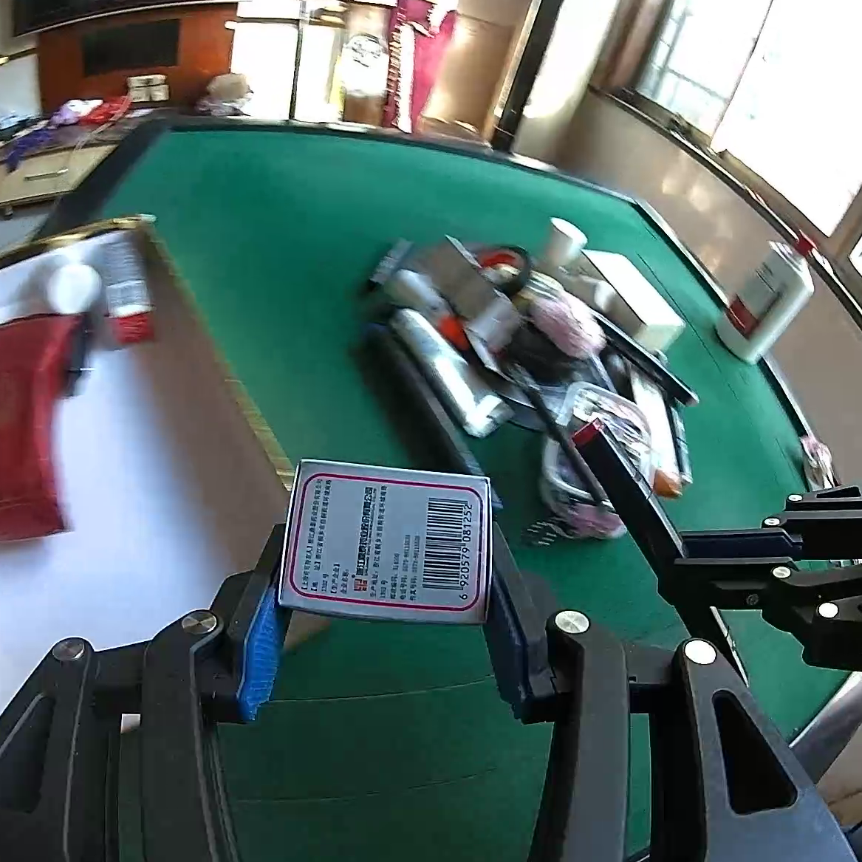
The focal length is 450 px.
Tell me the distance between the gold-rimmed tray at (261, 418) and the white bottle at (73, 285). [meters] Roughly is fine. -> 0.16 meters
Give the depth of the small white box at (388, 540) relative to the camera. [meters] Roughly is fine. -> 0.10 meters
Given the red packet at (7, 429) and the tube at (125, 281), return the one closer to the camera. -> The red packet
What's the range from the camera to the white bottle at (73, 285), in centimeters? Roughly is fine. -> 23 centimeters
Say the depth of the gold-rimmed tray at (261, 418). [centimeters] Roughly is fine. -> 24 centimeters
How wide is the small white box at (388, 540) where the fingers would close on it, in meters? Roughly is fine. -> 0.05 meters
